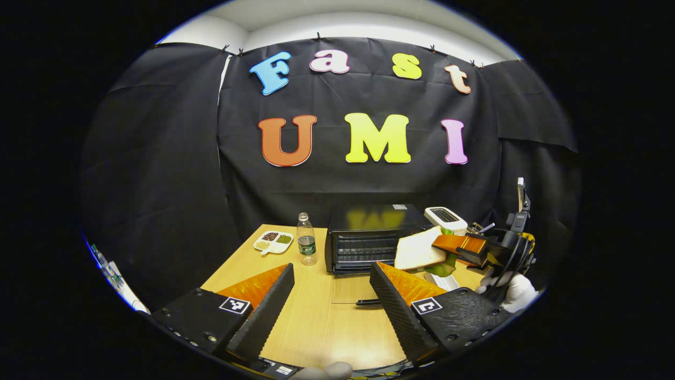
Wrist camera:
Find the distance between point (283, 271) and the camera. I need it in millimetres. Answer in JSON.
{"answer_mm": 120}
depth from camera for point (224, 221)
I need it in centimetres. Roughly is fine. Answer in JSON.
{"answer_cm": 78}
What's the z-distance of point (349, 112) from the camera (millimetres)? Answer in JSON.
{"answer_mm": 764}
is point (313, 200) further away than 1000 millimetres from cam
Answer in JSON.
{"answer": false}
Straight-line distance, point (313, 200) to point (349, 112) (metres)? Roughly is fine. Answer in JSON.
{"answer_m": 0.53}
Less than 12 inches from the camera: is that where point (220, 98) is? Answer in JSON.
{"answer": false}
